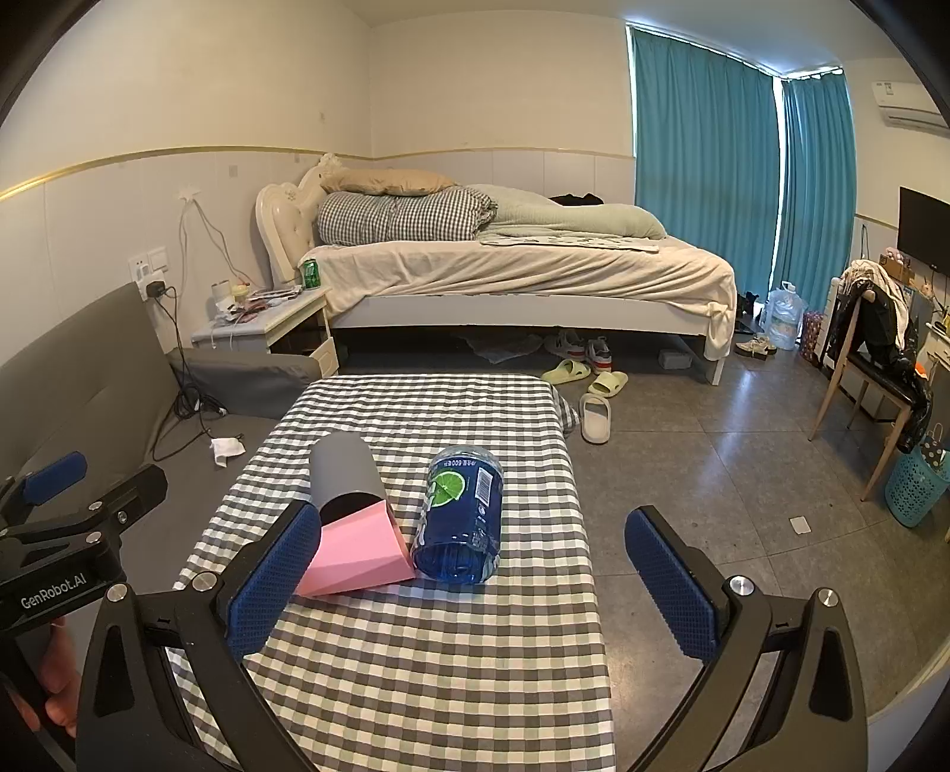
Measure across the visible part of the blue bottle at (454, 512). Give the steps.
Actual span ≈ 6.2 cm
Edges: (423, 506), (501, 523)
Span in the image = √((501 - 423)² + (523 - 506)²) = 80 px
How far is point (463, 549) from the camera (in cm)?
25.3
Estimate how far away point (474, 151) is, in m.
2.393
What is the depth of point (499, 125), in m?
2.268
